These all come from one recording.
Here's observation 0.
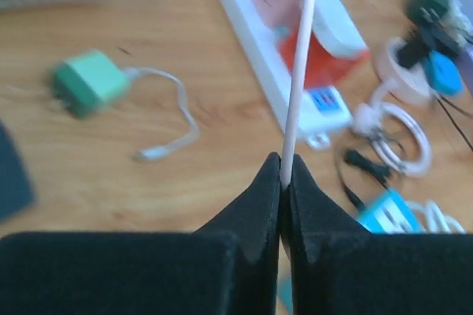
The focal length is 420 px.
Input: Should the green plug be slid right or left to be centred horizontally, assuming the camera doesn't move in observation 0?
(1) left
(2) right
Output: 2
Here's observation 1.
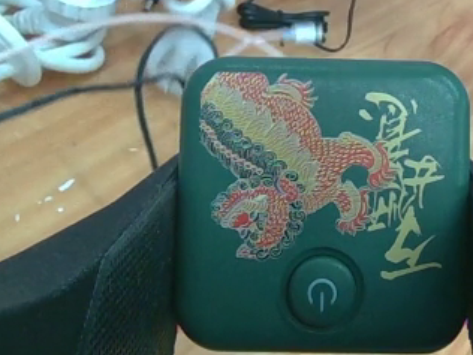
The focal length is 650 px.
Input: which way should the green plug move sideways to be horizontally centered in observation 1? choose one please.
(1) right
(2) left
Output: 2
